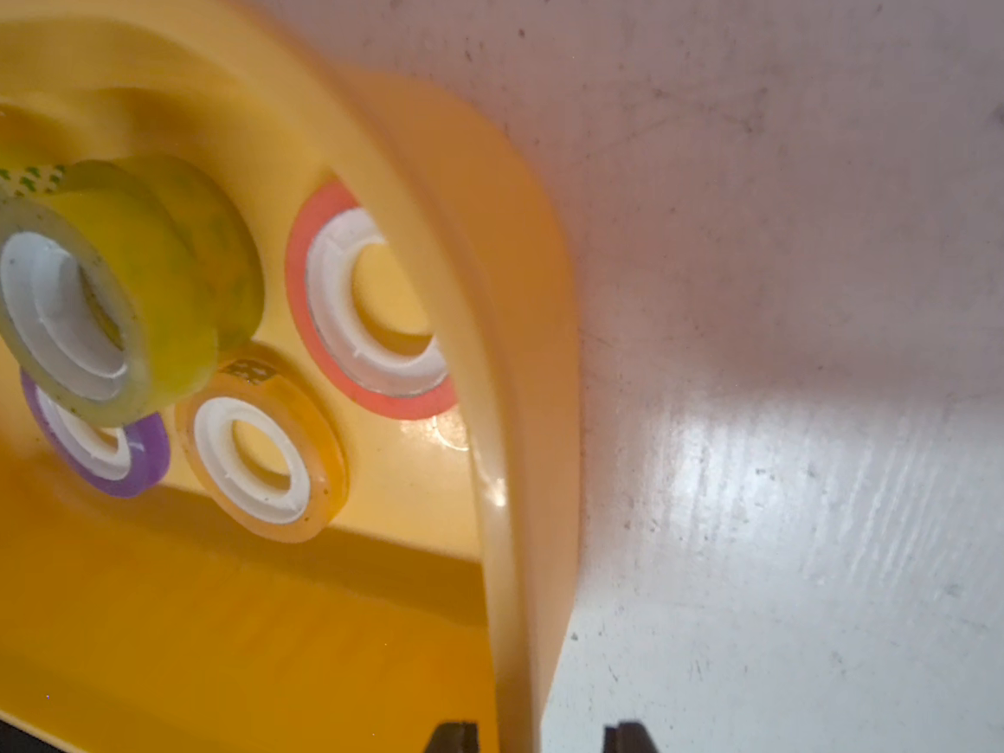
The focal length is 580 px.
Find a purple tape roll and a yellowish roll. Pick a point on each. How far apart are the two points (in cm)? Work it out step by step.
Purple tape roll: at (125, 468), depth: about 19.7 cm
Yellowish roll: at (108, 256), depth: about 12.7 cm
Difference in the image plane: about 6.8 cm
Depth difference = 19.7 - 12.7 = 7.0 cm
Total distance = sqrt(difference in the image plane^2 + depth difference^2) = sqrt(6.8^2 + 7.0^2) = 9.8 cm
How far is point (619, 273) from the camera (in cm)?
12.0
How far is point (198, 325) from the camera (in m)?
0.141
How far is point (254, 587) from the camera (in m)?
0.196
